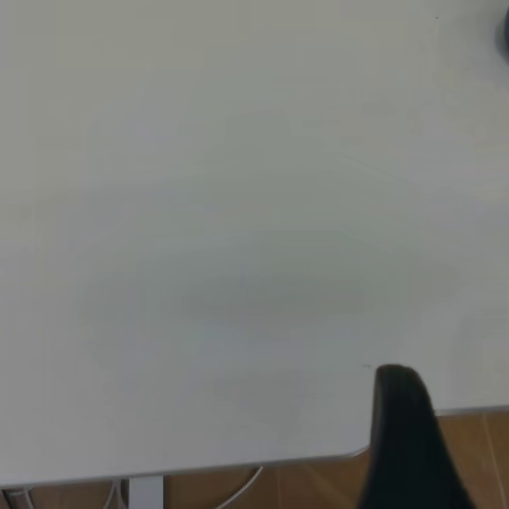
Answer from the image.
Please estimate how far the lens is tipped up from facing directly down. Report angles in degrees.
27°
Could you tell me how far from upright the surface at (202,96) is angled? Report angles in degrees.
90°
